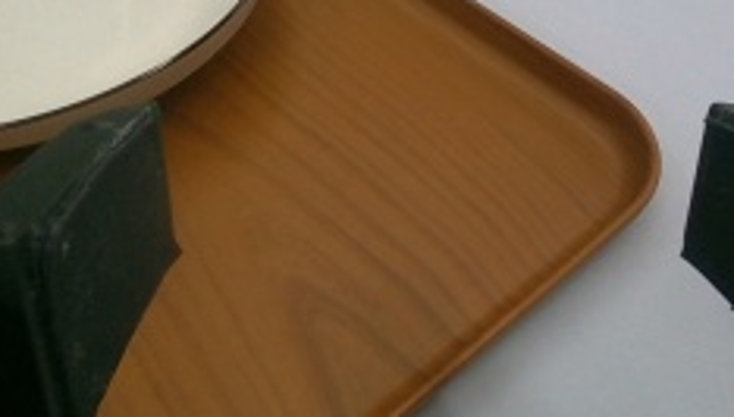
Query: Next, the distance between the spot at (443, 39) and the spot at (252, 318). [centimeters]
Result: 12.7
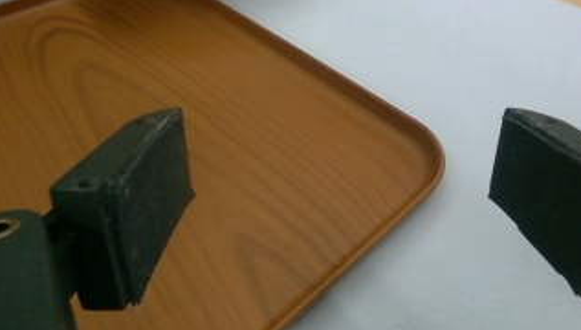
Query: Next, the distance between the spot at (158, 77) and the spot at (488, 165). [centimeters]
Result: 22.9
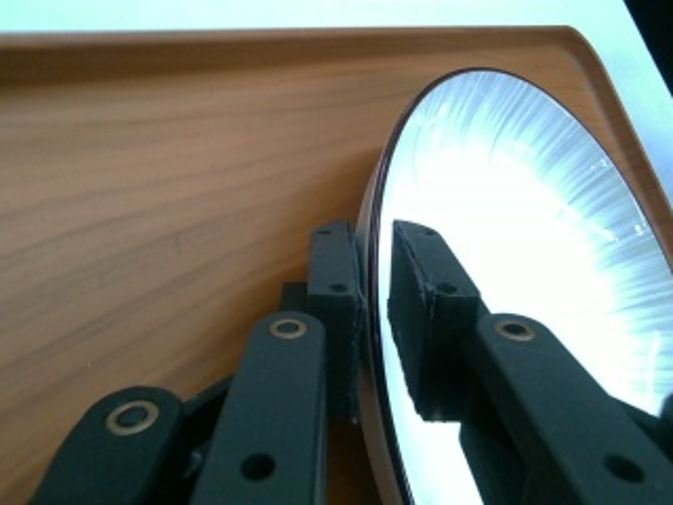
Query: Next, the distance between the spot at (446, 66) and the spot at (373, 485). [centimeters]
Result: 16.4
